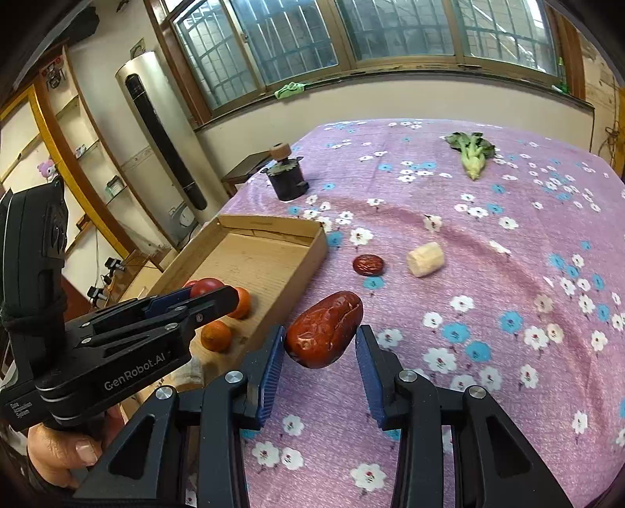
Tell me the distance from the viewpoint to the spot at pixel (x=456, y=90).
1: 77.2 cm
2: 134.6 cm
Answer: 1
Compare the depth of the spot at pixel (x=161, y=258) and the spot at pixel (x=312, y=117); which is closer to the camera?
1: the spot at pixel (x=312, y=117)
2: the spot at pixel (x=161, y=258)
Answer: 1
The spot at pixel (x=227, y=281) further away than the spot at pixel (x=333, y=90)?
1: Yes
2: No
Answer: 2
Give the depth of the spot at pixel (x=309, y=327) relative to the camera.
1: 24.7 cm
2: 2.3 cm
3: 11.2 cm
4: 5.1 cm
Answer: 3
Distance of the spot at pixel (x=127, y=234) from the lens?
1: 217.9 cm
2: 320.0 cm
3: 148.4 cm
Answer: 3
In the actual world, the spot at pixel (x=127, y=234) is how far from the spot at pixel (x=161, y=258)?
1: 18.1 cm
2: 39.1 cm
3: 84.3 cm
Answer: 2
